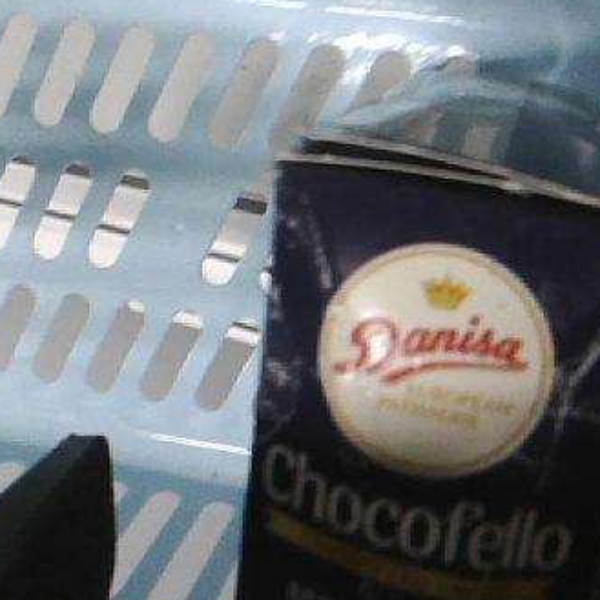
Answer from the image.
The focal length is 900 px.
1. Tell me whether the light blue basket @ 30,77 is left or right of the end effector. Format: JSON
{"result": "left"}
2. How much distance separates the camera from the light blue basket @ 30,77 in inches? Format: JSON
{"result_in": 10.2}
